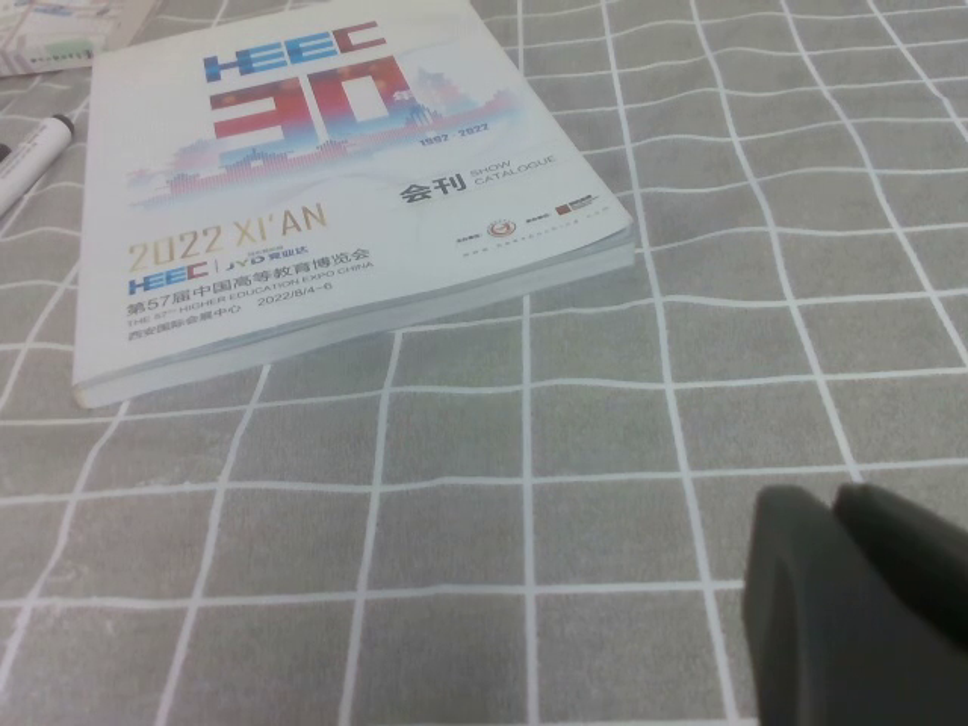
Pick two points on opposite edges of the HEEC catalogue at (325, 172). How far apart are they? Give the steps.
Real span: about 20.2 cm
Opposite edges: (81, 236), (551, 113)
Span in pixels = sqrt((551 - 81)^2 + (236 - 113)^2) = 486 px
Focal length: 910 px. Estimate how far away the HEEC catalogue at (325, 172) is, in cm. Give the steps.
Depth = focal length * real span / span in pixels = 910 * 20.2 / 486 = 37.8 cm
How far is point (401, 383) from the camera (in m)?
0.305
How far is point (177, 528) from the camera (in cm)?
27.2
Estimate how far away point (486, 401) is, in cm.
29.3
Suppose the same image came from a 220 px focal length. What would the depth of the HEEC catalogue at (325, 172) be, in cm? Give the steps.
Depth = focal length * real span / span in pixels = 220 * 20.2 / 486 = 9.1 cm
